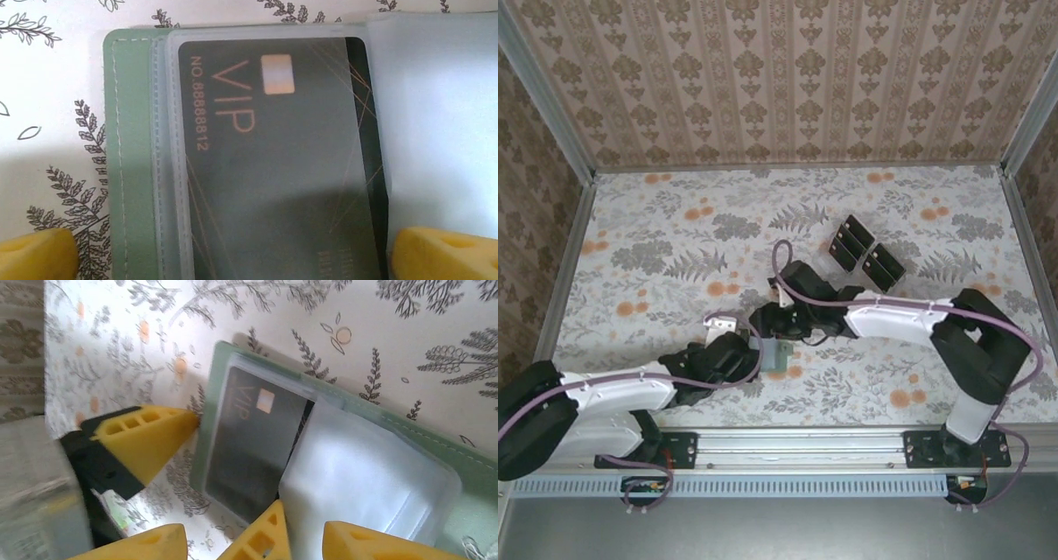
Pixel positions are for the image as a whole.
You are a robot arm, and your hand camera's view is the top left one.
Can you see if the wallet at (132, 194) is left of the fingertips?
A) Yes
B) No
A) Yes
